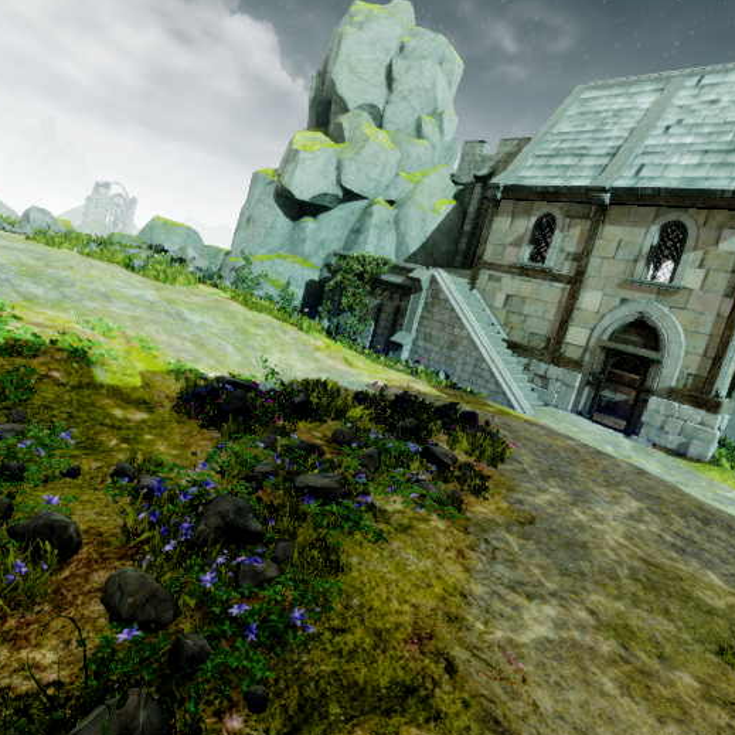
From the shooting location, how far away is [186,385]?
760 centimetres

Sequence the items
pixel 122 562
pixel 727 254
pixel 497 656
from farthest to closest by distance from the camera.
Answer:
pixel 727 254 → pixel 497 656 → pixel 122 562

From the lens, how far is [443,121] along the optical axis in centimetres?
2424

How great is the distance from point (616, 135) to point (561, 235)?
15.0ft

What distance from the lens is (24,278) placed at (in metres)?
9.00

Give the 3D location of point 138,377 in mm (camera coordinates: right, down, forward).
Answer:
(-3574, 136, 6883)

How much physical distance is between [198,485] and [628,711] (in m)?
4.06

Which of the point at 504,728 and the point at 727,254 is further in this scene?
the point at 727,254

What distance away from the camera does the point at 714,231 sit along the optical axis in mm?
13381

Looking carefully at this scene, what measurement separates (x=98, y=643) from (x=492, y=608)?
320cm

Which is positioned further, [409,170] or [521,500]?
[409,170]

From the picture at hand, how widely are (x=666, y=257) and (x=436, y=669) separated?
82.0ft

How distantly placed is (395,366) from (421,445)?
753 cm

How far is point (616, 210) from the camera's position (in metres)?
15.1

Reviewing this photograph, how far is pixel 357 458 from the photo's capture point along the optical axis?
698 cm

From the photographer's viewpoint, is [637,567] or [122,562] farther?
[637,567]

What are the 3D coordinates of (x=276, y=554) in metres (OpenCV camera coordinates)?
(-0.79, 1.59, 4.00)

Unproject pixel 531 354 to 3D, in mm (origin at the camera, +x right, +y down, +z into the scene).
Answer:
(5839, -526, 16583)

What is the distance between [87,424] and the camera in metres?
5.38

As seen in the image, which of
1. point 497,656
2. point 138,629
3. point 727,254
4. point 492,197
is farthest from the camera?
point 492,197

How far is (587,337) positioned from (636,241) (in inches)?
133

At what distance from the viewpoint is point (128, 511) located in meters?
3.91

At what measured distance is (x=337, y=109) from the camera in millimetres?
24490
